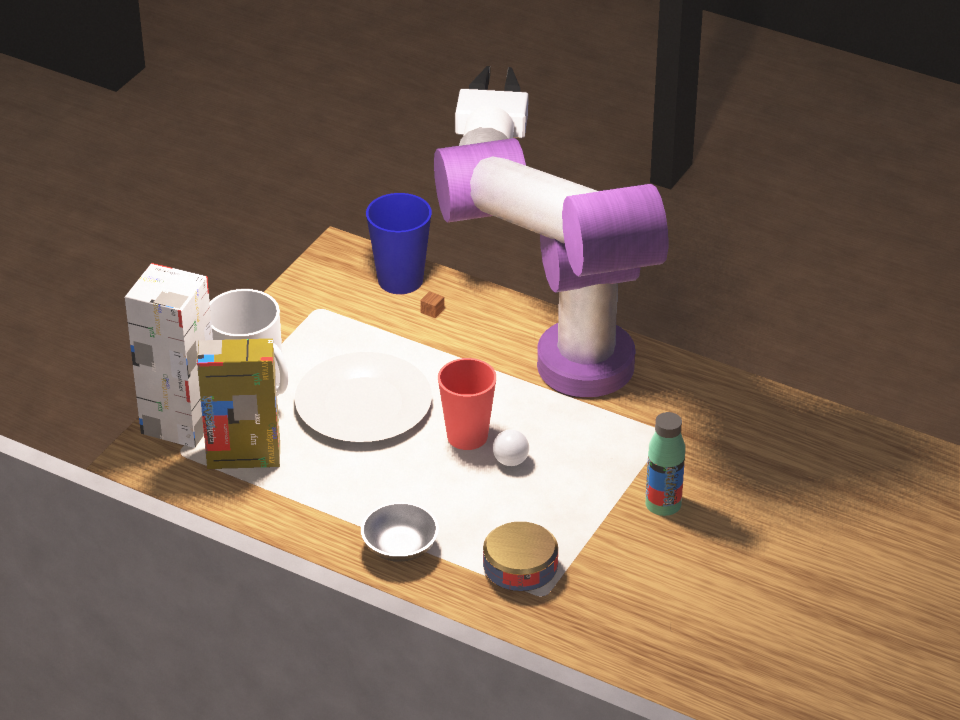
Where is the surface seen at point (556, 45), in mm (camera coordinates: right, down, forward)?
(153, -631, 4999)

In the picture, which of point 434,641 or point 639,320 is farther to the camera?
point 639,320

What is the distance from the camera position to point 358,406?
3034 mm

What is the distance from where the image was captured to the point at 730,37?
16.474 feet

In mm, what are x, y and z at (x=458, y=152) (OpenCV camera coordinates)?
(-27, -256, 3079)

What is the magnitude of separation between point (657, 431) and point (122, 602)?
25.61 inches

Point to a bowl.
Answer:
(399, 531)

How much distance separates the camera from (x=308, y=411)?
301.5 cm

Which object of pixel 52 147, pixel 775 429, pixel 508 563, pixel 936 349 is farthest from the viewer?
pixel 52 147

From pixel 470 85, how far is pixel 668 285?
121.9 cm

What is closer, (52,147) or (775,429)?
(775,429)

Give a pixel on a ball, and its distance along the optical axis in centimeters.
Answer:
(511,447), 292.9 centimeters

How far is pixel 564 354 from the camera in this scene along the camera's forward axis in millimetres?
3055

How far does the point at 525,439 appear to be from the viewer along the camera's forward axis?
2.941m

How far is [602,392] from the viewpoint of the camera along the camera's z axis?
304.6cm

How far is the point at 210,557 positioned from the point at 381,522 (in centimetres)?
45.9

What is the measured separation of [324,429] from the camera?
9.805 feet

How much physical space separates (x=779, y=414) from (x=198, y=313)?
71.4 cm

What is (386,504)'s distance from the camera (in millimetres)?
2868
